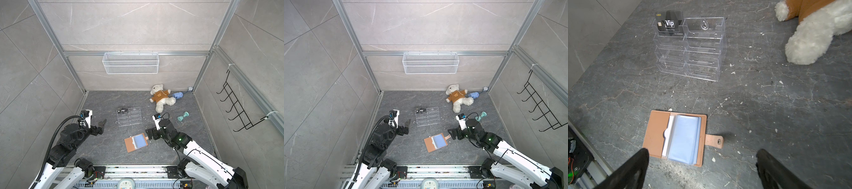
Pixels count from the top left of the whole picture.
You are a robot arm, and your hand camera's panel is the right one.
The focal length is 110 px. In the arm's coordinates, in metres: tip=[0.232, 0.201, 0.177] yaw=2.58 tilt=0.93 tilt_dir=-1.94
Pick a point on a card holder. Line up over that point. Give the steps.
Card holder: pixel (656, 131)
Going straight down, the gripper lands at: (719, 148)
Error right in the picture ~ -0.164 m
Error up in the picture ~ 0.037 m
Picture right, in the arm's axes = (cos(yaw), sin(yaw)) = (cos(2.58), sin(2.58)) = (-0.846, 0.533)
Picture up, in the arm's axes = (-sin(yaw), cos(yaw)) = (-0.533, -0.846)
Move = error right * picture right + error up * picture up = -0.164 * (-0.846, 0.533) + 0.037 * (-0.533, -0.846) = (0.119, -0.119) m
Target = tip + move = (0.232, 0.201) + (0.119, -0.119) = (0.351, 0.082) m
Distance to move = sqrt(0.119**2 + (-0.119)**2) = 0.168 m
Lined up before the move (within 0.02 m)? 0.168 >= 0.02, so no
